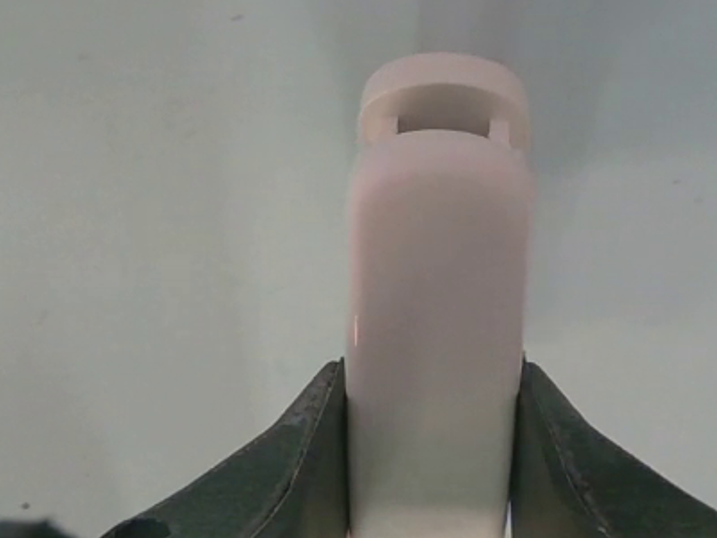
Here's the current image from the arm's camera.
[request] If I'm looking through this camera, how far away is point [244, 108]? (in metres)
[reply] 0.184 metres
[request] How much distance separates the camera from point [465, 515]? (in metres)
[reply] 0.127 metres
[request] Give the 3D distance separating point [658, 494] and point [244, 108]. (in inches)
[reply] 5.3 inches
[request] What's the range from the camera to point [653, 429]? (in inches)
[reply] 8.2 inches
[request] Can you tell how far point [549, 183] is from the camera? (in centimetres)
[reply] 18.0 centimetres
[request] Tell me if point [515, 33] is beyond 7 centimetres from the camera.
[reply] yes
